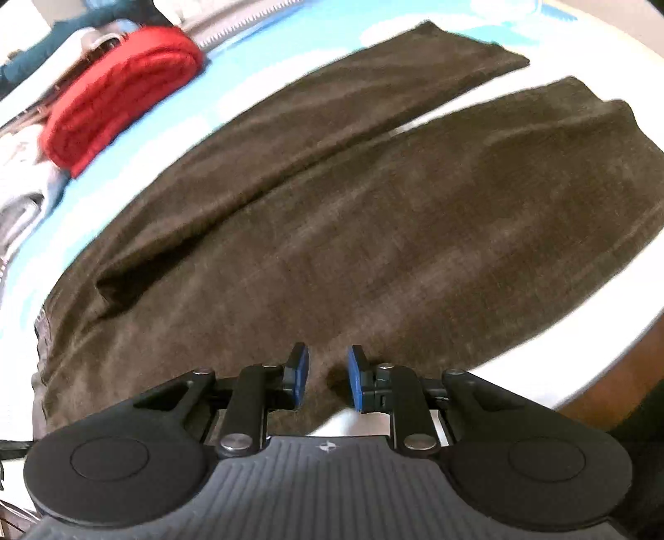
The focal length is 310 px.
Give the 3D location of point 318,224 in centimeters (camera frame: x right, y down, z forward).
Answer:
(-0.9, -4.7, 26.7)

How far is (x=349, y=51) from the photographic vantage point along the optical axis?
1.627ft

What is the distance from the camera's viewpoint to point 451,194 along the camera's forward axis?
0.244m

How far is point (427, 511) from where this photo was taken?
0.125 ft

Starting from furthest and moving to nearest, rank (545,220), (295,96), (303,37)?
(303,37), (295,96), (545,220)

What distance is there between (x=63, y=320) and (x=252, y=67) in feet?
2.210

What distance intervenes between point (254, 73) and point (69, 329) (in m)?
0.639

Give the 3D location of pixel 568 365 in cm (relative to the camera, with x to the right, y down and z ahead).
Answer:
(17.2, 6.2, 16.7)

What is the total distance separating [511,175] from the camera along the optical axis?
233 millimetres

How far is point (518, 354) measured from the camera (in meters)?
0.184

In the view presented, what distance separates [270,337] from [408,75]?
38.9 cm

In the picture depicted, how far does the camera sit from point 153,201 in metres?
0.383

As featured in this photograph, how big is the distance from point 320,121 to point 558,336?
331 millimetres

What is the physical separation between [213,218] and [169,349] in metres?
0.141

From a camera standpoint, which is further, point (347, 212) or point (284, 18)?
point (284, 18)

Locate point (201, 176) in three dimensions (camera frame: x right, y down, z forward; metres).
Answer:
(-0.171, -0.137, 0.375)

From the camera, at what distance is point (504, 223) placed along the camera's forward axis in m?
0.220

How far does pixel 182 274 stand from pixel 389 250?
0.210m

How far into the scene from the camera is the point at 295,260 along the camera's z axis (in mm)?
259

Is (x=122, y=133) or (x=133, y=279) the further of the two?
(x=122, y=133)

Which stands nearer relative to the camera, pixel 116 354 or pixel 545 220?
pixel 545 220

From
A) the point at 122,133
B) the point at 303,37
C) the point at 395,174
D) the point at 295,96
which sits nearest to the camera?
the point at 395,174

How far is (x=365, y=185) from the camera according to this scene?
0.273 metres
